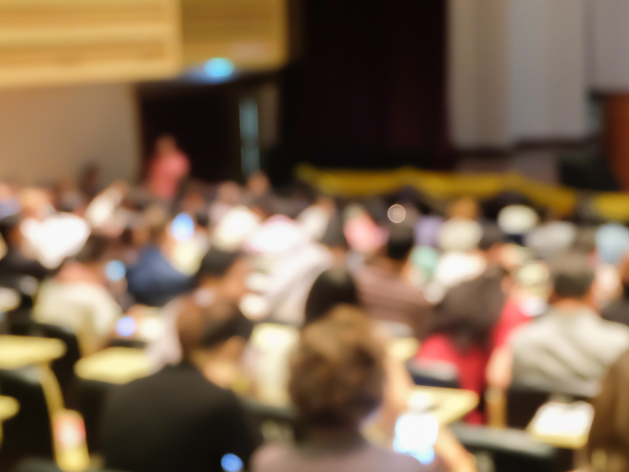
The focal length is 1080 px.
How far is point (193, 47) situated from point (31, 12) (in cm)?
237

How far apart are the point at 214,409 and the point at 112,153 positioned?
9.97m

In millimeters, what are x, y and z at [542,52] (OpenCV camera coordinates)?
(3256, -2620, 15484)

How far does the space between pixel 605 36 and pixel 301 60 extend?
4.21 metres

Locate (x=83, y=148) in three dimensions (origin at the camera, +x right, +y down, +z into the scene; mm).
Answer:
(-2654, -1004, 12377)

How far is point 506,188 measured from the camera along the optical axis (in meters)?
11.5

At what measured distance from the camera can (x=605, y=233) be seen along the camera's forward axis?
745 cm

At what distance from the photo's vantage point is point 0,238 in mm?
6502

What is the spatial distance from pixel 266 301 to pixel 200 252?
66.3 inches

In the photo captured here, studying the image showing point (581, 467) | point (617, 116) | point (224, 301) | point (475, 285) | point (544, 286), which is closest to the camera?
point (581, 467)

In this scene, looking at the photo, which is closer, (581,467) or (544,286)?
(581,467)

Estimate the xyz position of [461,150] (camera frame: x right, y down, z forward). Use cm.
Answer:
(205, -120, 1509)

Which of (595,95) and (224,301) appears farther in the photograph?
(595,95)

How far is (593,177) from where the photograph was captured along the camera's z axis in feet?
36.5

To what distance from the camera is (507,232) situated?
8526 millimetres

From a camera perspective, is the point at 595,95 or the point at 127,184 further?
the point at 595,95

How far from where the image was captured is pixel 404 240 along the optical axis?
503 cm

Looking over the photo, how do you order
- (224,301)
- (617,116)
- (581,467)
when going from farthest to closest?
(617,116)
(224,301)
(581,467)

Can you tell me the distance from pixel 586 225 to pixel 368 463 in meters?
5.79

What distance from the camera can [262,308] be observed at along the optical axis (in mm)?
5814

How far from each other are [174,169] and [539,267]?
5.63 metres

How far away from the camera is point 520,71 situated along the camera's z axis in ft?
50.4

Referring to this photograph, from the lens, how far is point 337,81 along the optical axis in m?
14.6
